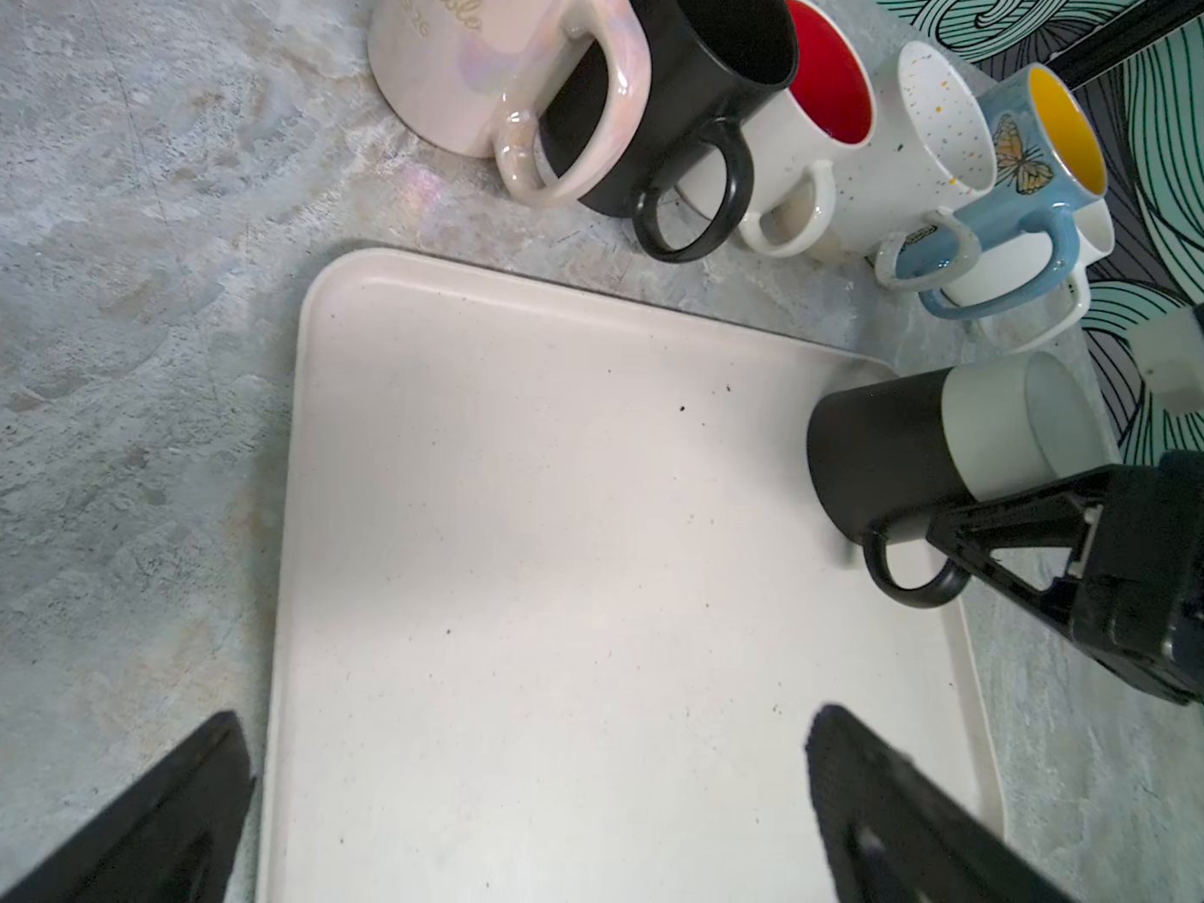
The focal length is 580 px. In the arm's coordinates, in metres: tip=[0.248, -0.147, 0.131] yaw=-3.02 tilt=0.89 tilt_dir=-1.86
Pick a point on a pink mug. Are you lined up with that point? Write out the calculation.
Pink mug: at (497, 26)
Going straight down, the gripper lands at: (363, 676)
Error right in the picture ≈ 0.015 m
Error up in the picture ≈ 0.207 m
Picture right, in the arm's axes = (cos(yaw), sin(yaw)) = (cos(-3.02), sin(-3.02)) = (-0.993, -0.121)
Picture up, in the arm's axes = (-sin(yaw), cos(yaw)) = (0.121, -0.993)
Move = error right × picture right + error up × picture up = 0.015 × (-0.993, -0.121) + 0.207 × (0.121, -0.993) = (0.010, -0.207) m
Target = tip + move = (0.248, -0.147) + (0.010, -0.207) = (0.258, -0.354) m
Length of the move = √(0.010² + (-0.207)²) = 0.207 m
Lined up (within 0.02 m)? 0.207 ≥ 0.02, so no
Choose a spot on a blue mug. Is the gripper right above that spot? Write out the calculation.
Blue mug: at (1025, 141)
Going straight down, the gripper lands at: (363, 676)
Error right in the picture ≈ 0.326 m
Error up in the picture ≈ 0.253 m
Picture right, in the arm's axes = (cos(yaw), sin(yaw)) = (cos(-3.02), sin(-3.02)) = (-0.993, -0.121)
Picture up, in the arm's axes = (-sin(yaw), cos(yaw)) = (0.121, -0.993)
Move = error right × picture right + error up × picture up = 0.326 × (-0.993, -0.121) + 0.253 × (0.121, -0.993) = (-0.293, -0.291) m
Target = tip + move = (0.248, -0.147) + (-0.293, -0.291) = (-0.045, -0.438) m
Length of the move = √((-0.293)² + (-0.291)²) = 0.413 m
Lined up (within 0.02 m)? 0.413 ≥ 0.02, so no
